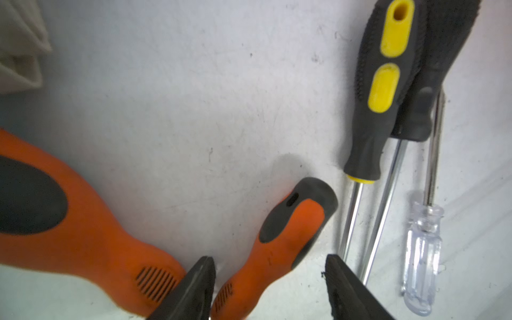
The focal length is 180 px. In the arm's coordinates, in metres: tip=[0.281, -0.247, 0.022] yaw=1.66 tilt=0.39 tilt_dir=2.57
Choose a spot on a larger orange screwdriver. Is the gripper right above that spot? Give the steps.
Larger orange screwdriver: at (69, 222)
Spot straight below the gripper: (263, 261)
Offset right in the picture ≈ -0.070 m
Offset up in the picture ≈ 0.036 m
Picture right, in the arm's axes = (cos(yaw), sin(yaw)) = (cos(1.66), sin(1.66)) = (-0.089, 0.996)
Picture up, in the arm's axes = (-sin(yaw), cos(yaw)) = (-0.996, -0.089)
Move = offset right × picture right + offset up × picture up = -0.070 × (-0.089, 0.996) + 0.036 × (-0.996, -0.089) = (-0.030, -0.073) m
New position = tip + move = (0.281, -0.247) + (-0.030, -0.073) = (0.251, -0.320) m
Distance to move = √((-0.030)² + (-0.073)²) = 0.079 m
Lined up (within 0.02 m)? 0.079 ≥ 0.02, so no
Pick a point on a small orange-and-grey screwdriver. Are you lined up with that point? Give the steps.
Small orange-and-grey screwdriver: at (287, 230)
Spot straight below the gripper: (263, 261)
Offset right in the picture ≈ 0.009 m
Offset up in the picture ≈ 0.022 m
Picture right, in the arm's axes = (cos(yaw), sin(yaw)) = (cos(1.66), sin(1.66)) = (-0.089, 0.996)
Picture up, in the arm's axes = (-sin(yaw), cos(yaw)) = (-0.996, -0.089)
Move = offset right × picture right + offset up × picture up = 0.009 × (-0.089, 0.996) + 0.022 × (-0.996, -0.089) = (-0.023, 0.007) m
New position = tip + move = (0.281, -0.247) + (-0.023, 0.007) = (0.258, -0.240) m
Distance to move = √((-0.023)² + 0.007²) = 0.024 m
Lined up (within 0.02 m)? 0.024 ≥ 0.02, so no
